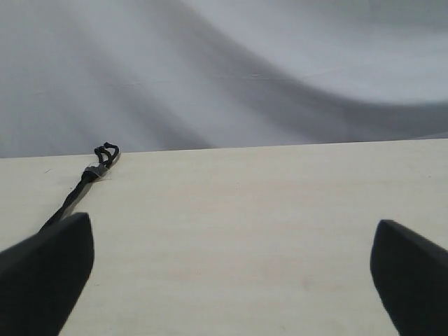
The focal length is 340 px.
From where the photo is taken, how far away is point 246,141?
997 millimetres

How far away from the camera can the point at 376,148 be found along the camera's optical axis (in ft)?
2.172

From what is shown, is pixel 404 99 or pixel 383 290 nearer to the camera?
pixel 383 290

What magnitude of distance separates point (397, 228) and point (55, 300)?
0.340 ft

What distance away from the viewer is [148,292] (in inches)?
15.14

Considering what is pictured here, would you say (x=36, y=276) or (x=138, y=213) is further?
(x=138, y=213)

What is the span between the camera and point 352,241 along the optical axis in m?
0.426

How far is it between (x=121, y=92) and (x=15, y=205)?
503mm

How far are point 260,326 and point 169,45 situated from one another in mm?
765

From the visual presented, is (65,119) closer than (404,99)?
No

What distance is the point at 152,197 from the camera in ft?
1.872

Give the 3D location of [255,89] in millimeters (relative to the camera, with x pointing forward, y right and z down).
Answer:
(924, 85, -173)

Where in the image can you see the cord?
(88, 178)

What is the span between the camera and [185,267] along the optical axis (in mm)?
414

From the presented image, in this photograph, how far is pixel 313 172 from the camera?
0.596m

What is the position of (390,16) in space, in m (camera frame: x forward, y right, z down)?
(0.788, 0.377, -0.313)

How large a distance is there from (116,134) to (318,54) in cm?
63.6

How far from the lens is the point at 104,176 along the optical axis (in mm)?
665
